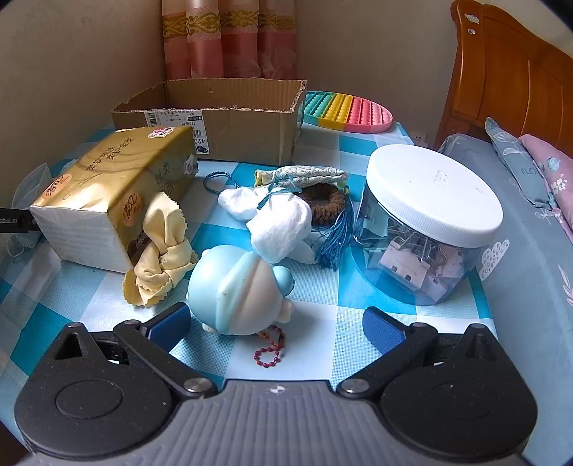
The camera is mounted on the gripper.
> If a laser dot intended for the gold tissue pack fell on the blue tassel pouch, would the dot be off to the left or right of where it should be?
Right.
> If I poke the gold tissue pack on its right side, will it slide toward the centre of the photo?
No.
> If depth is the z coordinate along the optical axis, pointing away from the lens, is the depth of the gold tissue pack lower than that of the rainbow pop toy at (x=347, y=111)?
Yes.
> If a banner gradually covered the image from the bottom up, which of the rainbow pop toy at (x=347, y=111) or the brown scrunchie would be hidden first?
The brown scrunchie.
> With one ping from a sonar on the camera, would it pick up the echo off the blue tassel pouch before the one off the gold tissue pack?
No.
